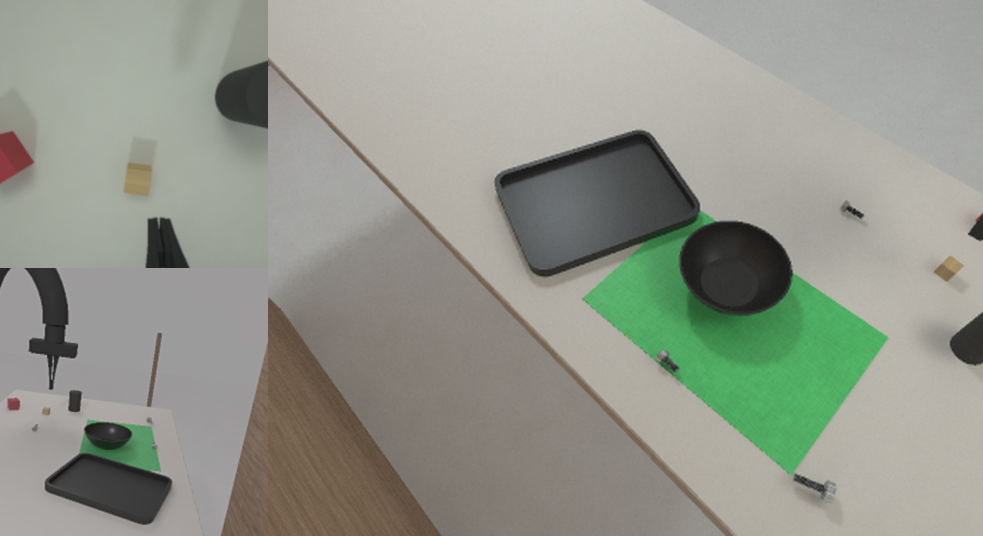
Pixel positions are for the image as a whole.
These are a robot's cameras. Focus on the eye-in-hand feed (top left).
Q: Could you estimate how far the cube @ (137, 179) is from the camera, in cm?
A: 20.3 cm.
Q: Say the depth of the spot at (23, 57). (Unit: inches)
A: 8.4 in.
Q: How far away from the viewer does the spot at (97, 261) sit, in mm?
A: 233 mm.
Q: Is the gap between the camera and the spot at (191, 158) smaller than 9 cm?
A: No.
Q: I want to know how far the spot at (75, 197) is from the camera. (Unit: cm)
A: 22.6 cm.
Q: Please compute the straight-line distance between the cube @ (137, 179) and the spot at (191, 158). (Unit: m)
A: 0.049 m.
